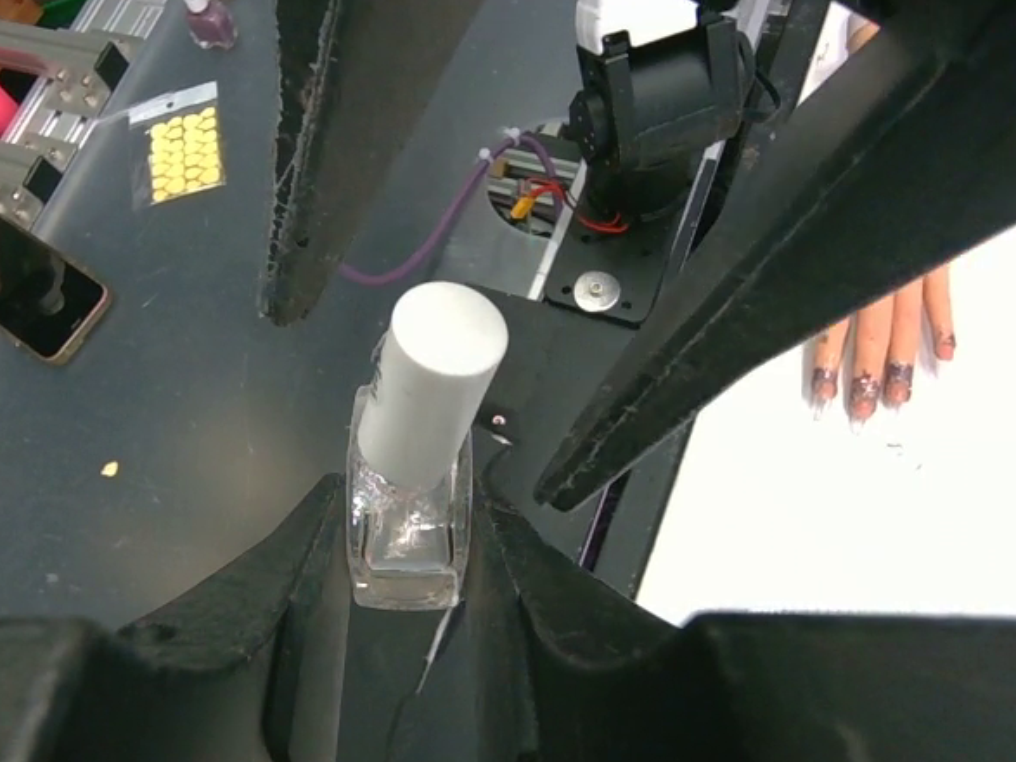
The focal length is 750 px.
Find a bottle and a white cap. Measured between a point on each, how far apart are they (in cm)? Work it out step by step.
Bottle: at (210, 26), depth ≈ 62.4 cm
White cap: at (445, 345), depth ≈ 9.6 cm
Offset in the image plane ≈ 35.8 cm
Depth offset = 62.4 - 9.6 = 52.8 cm
Straight-line distance = √(offset in the image plane² + depth offset²) = √(35.8² + 52.8²) = 63.8 cm
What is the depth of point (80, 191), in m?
0.62
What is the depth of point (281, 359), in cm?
53.1
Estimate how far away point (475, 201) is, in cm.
54.1
